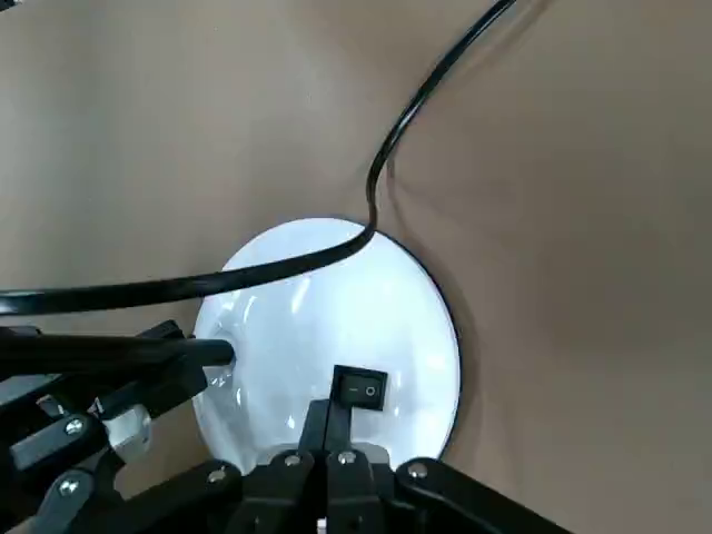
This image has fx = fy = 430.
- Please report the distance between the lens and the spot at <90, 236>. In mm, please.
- 274 millimetres
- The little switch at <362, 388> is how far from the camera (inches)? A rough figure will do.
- 7 inches
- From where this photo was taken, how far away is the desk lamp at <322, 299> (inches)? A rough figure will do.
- 8 inches
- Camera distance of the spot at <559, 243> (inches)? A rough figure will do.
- 7 inches
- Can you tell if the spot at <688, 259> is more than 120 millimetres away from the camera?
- yes
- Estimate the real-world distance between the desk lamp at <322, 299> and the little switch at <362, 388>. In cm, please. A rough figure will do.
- 4 centimetres
